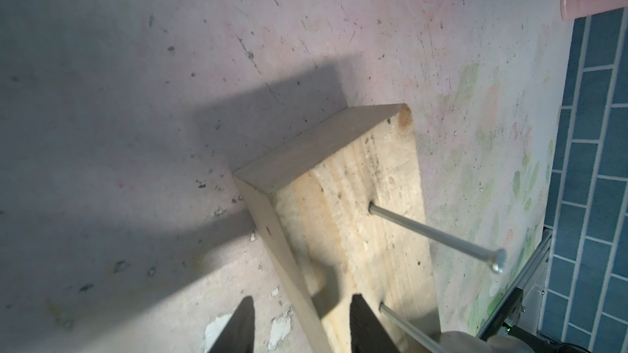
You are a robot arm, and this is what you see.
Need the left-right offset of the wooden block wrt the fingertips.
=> 1.5 centimeters to the right
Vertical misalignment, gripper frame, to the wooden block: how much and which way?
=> 1.5 centimeters up
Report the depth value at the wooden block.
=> 9.7 centimeters
